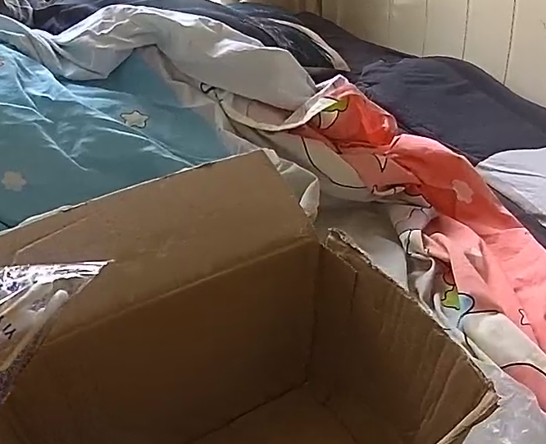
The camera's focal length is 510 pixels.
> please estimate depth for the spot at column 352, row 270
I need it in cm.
33.8 cm
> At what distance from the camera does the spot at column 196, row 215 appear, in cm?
32.8 cm
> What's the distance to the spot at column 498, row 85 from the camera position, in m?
0.985 m
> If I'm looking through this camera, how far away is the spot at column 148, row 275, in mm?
296 mm
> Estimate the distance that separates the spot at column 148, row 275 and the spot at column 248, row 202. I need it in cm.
8.9 cm
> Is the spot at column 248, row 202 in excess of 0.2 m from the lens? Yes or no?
yes
